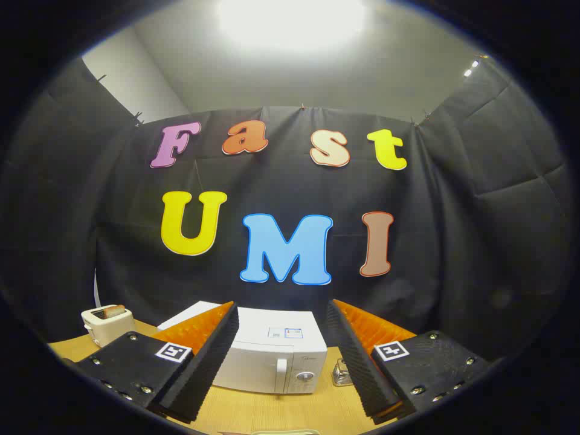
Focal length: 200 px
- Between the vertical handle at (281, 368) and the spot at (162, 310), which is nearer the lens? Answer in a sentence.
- Measured from the camera, the closer of the spot at (162, 310) and the vertical handle at (281, 368) is the vertical handle at (281, 368).
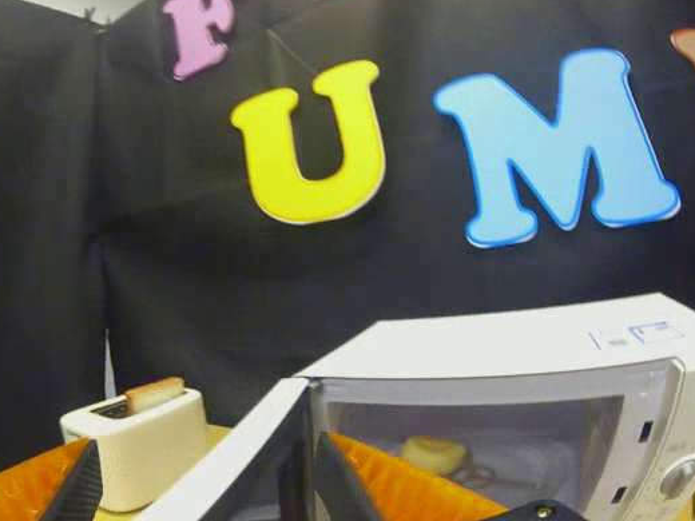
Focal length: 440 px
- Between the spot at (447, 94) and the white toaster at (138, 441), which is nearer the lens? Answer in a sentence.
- Measured from the camera, the closer of the white toaster at (138, 441) and the spot at (447, 94) is the white toaster at (138, 441).
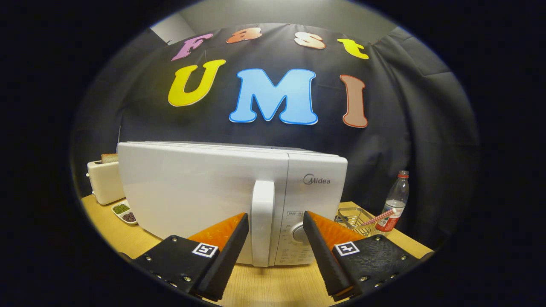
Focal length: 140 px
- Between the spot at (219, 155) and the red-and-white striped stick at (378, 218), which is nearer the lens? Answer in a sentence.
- Measured from the camera, the closer of the red-and-white striped stick at (378, 218) and the spot at (219, 155) is the spot at (219, 155).
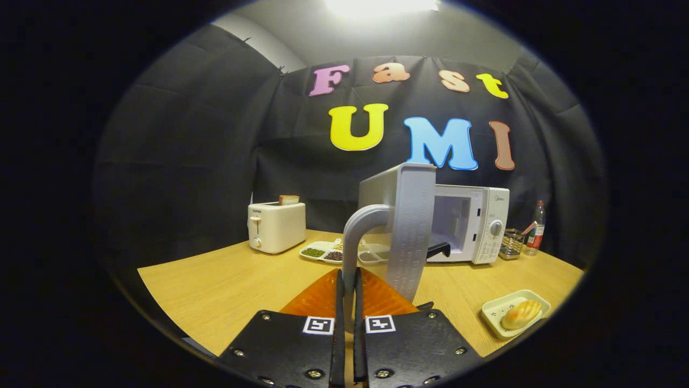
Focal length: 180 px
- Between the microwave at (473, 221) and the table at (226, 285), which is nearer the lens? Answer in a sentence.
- Measured from the camera, the closer of the table at (226, 285) and the microwave at (473, 221) is the table.
